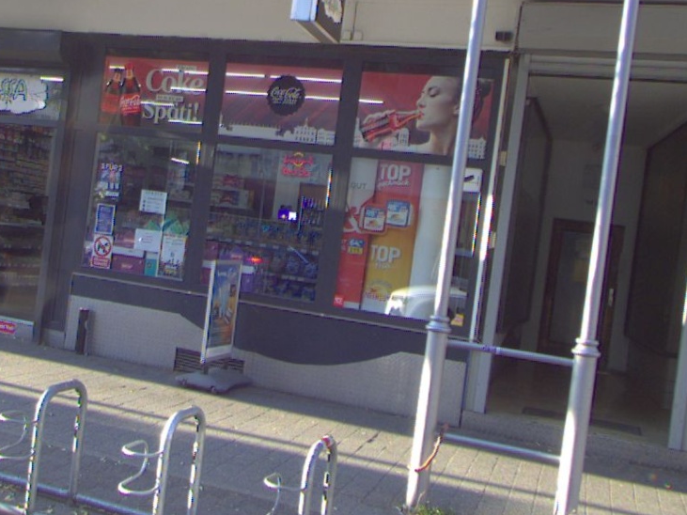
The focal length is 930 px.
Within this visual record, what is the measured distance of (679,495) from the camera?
738cm

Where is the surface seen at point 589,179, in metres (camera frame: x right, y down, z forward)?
(3.36, -1.05, 13.61)

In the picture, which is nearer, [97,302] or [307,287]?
[97,302]

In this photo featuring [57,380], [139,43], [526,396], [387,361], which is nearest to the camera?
[57,380]

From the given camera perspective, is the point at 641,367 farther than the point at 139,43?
Yes

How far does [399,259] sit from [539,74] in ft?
6.52

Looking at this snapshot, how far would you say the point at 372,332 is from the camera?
8.73 meters

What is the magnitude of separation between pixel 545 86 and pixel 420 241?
2257 mm

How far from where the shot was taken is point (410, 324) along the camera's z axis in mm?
8681

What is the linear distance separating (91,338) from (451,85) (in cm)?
434

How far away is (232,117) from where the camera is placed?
9.08m

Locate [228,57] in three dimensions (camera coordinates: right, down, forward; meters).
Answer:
(-1.15, -1.91, 9.13)

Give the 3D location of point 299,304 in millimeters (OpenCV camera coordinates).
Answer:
(-506, 484, 10164)

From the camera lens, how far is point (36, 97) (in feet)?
31.9

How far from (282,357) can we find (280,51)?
9.33ft

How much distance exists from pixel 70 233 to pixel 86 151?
85cm

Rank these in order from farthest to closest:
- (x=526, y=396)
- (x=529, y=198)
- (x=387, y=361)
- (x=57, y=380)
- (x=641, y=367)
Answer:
(x=641, y=367) → (x=529, y=198) → (x=526, y=396) → (x=387, y=361) → (x=57, y=380)

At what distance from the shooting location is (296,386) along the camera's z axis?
8.91 m

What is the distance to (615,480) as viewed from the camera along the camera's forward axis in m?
7.47

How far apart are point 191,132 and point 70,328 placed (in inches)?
93.4

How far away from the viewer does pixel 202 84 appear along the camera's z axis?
922 cm

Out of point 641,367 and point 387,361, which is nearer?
point 387,361

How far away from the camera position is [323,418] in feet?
26.7
